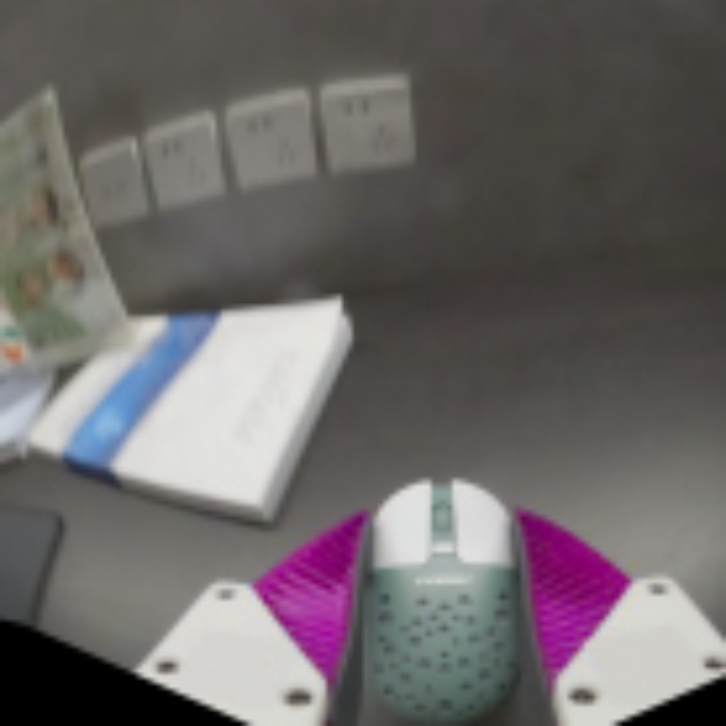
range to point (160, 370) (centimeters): 42
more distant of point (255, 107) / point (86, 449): point (255, 107)
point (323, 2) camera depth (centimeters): 35
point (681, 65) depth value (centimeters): 34
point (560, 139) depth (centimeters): 41
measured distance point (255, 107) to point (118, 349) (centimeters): 30
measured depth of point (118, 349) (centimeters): 47
